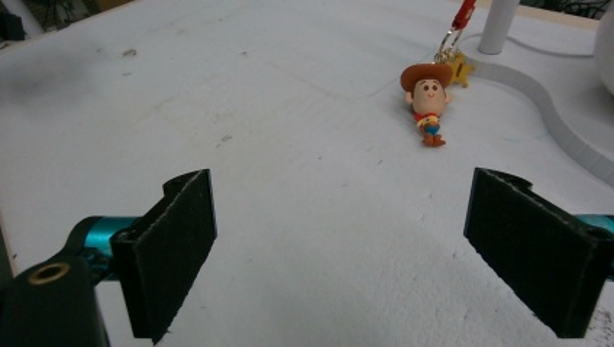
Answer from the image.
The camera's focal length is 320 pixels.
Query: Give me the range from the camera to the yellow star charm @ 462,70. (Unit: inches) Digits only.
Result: 10.6
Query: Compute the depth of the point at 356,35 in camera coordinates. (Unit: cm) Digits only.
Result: 35.8
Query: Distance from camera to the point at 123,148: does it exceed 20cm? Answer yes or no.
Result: yes
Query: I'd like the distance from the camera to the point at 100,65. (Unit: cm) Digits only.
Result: 37.9
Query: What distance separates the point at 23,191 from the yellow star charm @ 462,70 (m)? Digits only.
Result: 0.374
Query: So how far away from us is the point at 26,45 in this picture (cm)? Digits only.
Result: 44.5
